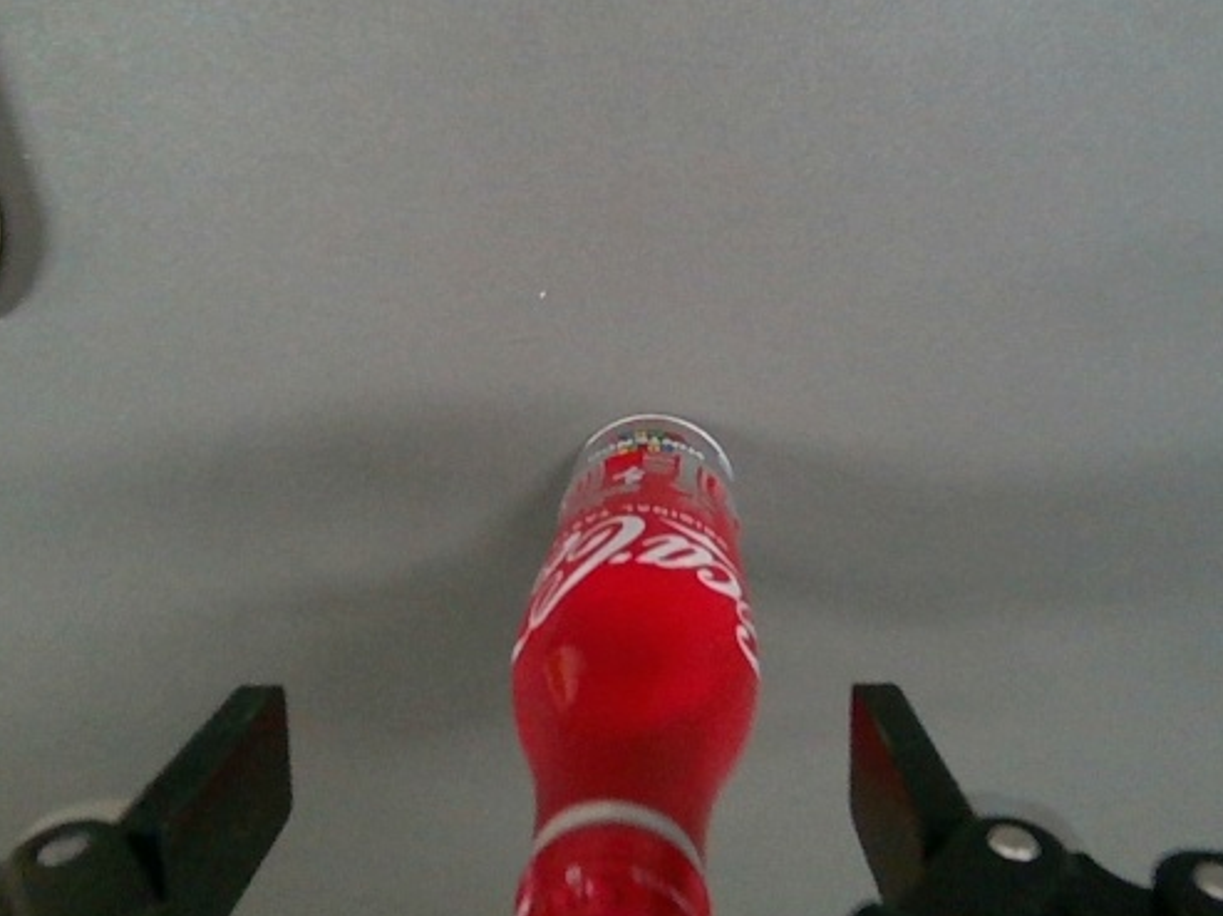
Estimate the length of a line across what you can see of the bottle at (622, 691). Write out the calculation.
Physical size: about 4.3 cm
Endpoints: (514, 691), (755, 691)
Size in pixels = 755 - 514 = 241 px
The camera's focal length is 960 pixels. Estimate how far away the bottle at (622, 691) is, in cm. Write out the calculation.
Depth = focal length * physical size / size in pixels = 960 * 4.3 / 241 = 17.1 cm
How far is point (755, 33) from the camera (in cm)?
26.5
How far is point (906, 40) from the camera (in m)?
0.264
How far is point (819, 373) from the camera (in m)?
0.288
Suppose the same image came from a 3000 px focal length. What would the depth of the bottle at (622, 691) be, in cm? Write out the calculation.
Depth = focal length * physical size / size in pixels = 3000 * 4.3 / 241 = 53.5 cm
